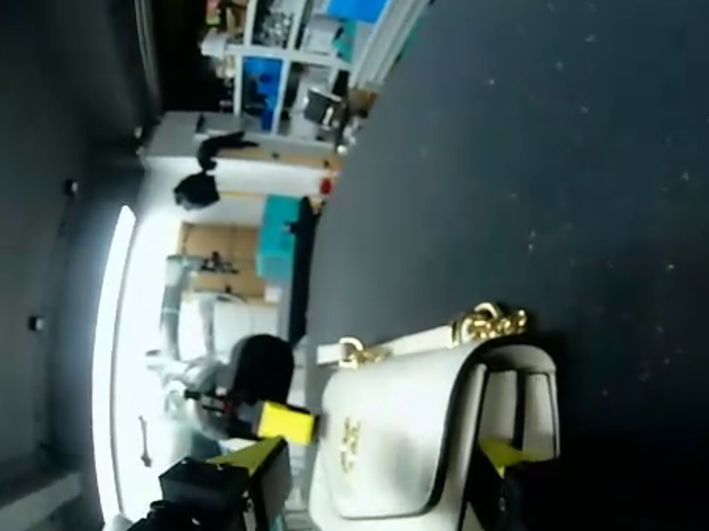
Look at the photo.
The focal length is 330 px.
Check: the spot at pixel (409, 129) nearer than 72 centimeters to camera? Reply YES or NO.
YES
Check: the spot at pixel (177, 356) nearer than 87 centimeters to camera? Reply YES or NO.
NO
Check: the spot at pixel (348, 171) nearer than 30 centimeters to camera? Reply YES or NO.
NO
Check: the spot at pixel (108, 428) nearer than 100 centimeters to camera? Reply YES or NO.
NO
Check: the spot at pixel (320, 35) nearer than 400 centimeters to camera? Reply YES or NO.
YES
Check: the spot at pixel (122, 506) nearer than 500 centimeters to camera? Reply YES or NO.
YES
